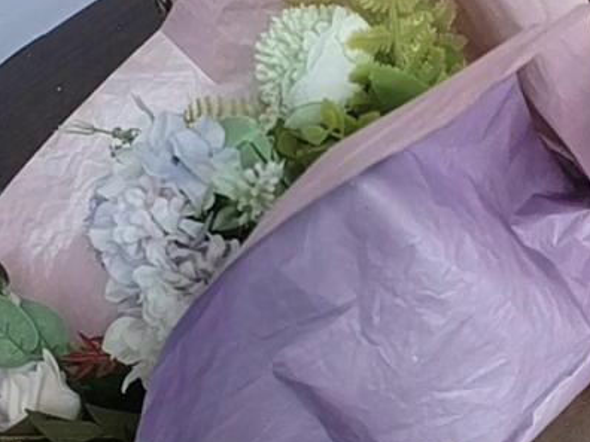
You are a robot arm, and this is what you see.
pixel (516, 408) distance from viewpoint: 6.6 in
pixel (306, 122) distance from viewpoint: 7.9 in
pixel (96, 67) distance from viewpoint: 17.6 in
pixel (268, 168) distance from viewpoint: 7.4 in
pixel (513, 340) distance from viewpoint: 6.5 in
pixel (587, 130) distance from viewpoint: 7.5 in
